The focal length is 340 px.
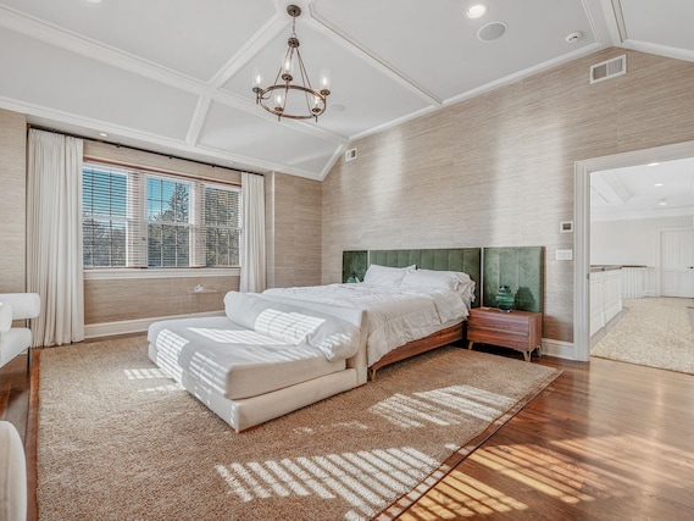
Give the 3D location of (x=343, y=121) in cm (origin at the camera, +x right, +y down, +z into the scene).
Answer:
(-4, -223, 546)

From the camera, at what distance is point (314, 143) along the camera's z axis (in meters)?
5.99

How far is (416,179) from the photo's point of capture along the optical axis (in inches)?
205

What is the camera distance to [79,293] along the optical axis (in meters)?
4.54

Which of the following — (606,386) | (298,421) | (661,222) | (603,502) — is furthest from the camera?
(661,222)

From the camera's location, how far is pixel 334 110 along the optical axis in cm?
506

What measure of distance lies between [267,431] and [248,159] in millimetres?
4665

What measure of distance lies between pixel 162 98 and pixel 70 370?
10.6 feet

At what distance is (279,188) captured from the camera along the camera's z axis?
628 cm

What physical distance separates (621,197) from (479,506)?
950 cm

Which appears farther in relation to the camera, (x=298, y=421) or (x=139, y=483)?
(x=298, y=421)

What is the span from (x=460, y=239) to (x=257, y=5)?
11.4ft

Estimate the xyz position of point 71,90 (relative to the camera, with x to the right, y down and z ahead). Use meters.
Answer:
(-3.07, -1.90, 3.95)

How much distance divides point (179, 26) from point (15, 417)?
3484mm

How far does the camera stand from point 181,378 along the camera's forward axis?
2.85 metres

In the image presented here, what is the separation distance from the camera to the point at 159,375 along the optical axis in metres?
3.26

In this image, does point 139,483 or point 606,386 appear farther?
point 606,386

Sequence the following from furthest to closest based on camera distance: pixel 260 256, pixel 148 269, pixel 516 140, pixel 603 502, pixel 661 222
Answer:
pixel 661 222, pixel 260 256, pixel 148 269, pixel 516 140, pixel 603 502

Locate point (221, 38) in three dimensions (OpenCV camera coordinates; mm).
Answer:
(-1252, -2233, 3479)

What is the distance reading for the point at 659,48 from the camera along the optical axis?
306 centimetres

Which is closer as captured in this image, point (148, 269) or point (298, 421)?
point (298, 421)

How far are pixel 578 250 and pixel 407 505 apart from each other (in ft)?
10.9

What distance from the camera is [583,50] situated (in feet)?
11.5
